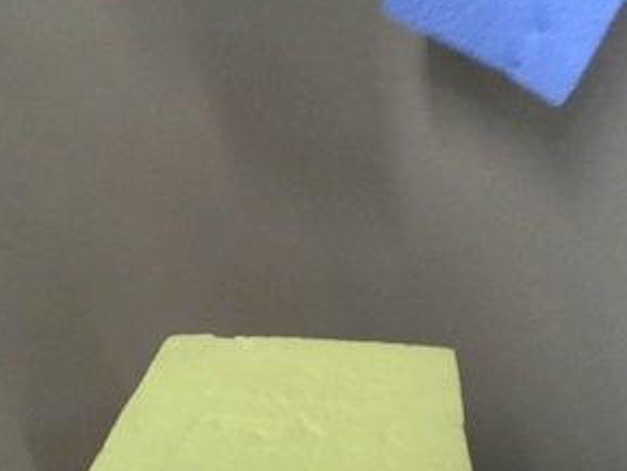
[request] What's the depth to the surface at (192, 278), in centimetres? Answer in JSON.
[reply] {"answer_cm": 35.4}
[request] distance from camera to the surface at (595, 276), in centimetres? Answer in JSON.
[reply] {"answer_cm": 29.7}
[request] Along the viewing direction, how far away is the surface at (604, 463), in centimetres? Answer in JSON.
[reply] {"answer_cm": 31.2}
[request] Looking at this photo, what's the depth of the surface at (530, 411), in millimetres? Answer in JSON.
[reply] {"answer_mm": 317}
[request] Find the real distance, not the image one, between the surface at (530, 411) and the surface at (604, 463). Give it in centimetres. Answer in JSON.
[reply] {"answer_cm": 3.3}
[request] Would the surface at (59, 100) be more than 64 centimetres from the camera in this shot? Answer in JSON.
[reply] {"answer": false}
